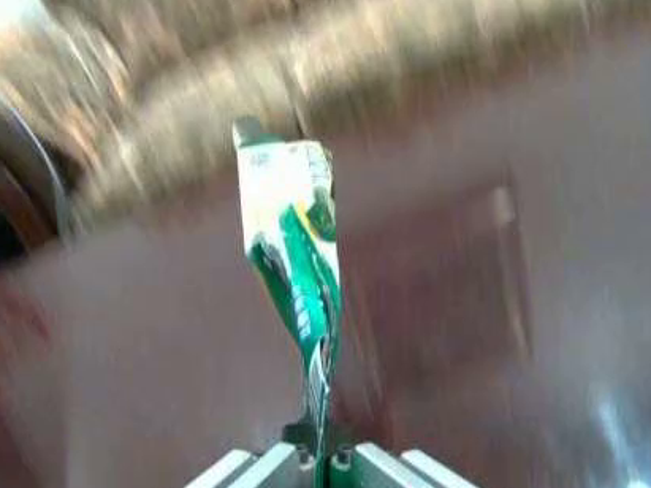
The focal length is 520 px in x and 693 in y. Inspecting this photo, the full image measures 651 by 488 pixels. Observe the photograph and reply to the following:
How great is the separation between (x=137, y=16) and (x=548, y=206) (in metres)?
1.421

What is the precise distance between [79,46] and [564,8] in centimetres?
123.2

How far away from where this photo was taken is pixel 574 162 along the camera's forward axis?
46.4 cm

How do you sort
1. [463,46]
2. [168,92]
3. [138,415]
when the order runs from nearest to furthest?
[138,415], [463,46], [168,92]

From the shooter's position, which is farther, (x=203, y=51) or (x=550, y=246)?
(x=203, y=51)

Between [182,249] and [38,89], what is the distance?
85.7 cm

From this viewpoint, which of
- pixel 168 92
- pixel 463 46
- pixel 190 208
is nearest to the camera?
pixel 190 208

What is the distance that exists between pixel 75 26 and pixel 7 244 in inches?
22.54

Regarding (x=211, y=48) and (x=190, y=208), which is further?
(x=211, y=48)

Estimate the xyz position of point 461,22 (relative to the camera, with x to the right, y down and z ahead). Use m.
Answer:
(0.262, -0.322, 1.036)

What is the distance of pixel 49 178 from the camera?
3.683 ft

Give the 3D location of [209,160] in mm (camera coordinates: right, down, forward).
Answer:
(-245, -130, 1071)

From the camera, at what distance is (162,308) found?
50.1cm

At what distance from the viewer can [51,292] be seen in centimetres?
61.8

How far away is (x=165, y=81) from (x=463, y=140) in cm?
122.0

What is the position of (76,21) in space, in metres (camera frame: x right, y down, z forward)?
(-0.758, -0.508, 1.528)

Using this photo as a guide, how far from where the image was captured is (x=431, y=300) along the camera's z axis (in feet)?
1.285

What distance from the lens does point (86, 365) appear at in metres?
0.473

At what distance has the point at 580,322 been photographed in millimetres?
329

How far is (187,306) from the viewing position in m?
0.489

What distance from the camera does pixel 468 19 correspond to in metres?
1.039

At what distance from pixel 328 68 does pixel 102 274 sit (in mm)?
626
